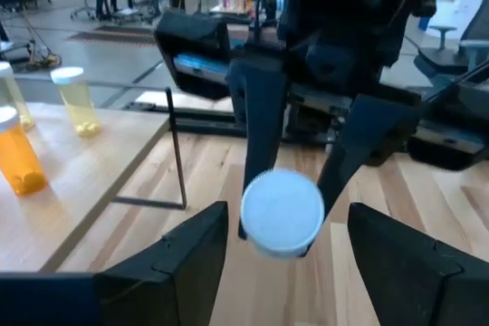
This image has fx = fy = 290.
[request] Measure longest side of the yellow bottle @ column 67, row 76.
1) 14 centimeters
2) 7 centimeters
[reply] 2
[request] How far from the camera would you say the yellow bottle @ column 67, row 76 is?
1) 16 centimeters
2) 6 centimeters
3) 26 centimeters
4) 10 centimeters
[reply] 3
